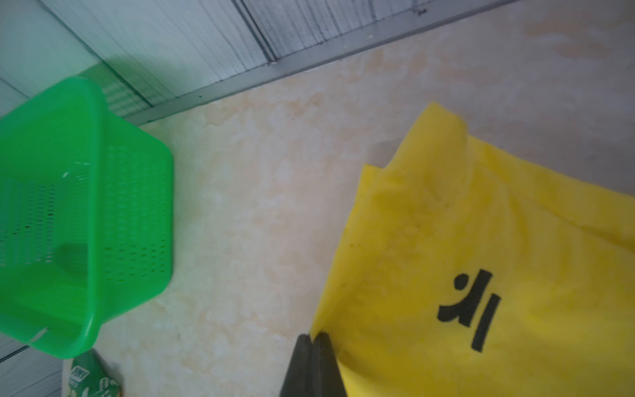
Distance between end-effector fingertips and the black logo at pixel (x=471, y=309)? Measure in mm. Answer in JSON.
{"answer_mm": 111}
